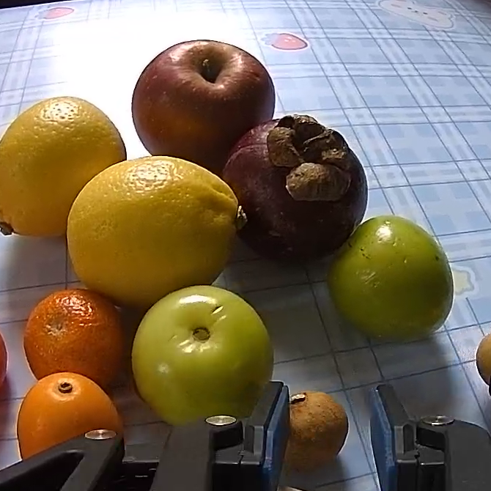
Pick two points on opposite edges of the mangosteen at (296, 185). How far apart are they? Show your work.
True span ≈ 5.6 cm
Edges: (275, 119), (319, 257)
Span in pixels = √((319 − 275)² + (257 − 119)²) = 145 px
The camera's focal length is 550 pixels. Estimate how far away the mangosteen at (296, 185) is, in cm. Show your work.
Depth = focal length × true span / span in pixels = 550 × 5.6 / 145 = 21.2 cm
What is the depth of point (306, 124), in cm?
20.5
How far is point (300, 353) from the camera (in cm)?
21.3
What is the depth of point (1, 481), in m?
0.073
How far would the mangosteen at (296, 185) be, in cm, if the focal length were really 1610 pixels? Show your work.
Depth = focal length × true span / span in pixels = 1610 × 5.6 / 145 = 62.2 cm
